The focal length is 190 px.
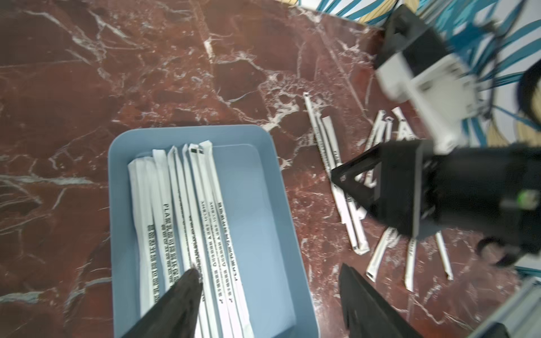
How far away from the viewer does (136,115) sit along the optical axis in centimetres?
25.0

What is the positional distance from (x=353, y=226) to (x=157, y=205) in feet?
0.952

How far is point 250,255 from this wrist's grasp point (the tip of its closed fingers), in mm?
161

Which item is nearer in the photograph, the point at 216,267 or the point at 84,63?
the point at 216,267

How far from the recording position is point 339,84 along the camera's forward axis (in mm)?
419

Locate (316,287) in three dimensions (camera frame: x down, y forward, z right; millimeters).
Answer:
(156, 264, 65)

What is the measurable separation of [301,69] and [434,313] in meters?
0.476

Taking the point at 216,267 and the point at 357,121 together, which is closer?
the point at 216,267

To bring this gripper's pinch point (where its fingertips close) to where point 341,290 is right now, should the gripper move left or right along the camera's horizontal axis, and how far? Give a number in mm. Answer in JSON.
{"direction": "right", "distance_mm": 35}

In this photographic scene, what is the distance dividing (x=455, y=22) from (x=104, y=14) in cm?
84.6

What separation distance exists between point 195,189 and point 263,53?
0.274 metres

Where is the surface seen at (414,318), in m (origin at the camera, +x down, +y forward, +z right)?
(0.227, 0.305, 0.232)

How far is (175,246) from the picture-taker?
0.707ft

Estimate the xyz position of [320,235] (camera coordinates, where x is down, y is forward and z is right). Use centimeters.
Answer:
(9.7, 29.0, 7.7)

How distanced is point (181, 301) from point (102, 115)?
260 mm

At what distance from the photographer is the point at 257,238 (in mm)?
254

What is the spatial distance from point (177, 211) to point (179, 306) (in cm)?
16.6

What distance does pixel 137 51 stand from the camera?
277 millimetres

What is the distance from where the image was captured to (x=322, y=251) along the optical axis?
284mm

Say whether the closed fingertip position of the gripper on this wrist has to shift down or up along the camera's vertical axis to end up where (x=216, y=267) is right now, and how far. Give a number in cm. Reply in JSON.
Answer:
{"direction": "down", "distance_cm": 5.9}

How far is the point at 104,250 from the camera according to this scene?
0.650ft

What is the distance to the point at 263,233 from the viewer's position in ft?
0.849

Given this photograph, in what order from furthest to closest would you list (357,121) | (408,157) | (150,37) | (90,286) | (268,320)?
1. (357,121)
2. (150,37)
3. (268,320)
4. (90,286)
5. (408,157)

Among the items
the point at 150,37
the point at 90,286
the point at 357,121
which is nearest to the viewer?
the point at 90,286

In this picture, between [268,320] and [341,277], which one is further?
[268,320]

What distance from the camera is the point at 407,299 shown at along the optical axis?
31.1cm

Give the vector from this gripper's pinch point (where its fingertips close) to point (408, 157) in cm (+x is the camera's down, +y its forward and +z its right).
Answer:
(-5.7, 3.9, 9.8)
